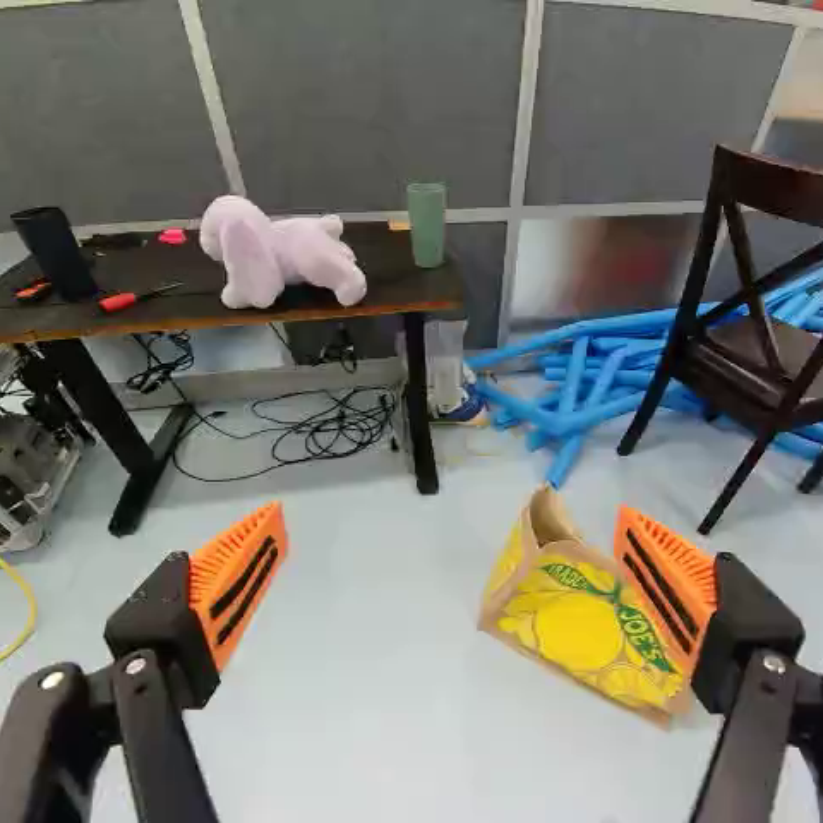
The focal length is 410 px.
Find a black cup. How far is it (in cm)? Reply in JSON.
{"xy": [45, 232], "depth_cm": 76.1}
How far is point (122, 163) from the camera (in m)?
1.147
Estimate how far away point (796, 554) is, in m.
1.147
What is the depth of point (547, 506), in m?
0.890
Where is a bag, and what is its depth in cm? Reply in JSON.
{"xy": [559, 600], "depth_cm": 87.7}
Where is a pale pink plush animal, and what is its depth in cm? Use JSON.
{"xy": [266, 256], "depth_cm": 75.4}
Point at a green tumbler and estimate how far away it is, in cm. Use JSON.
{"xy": [426, 196], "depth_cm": 89.1}
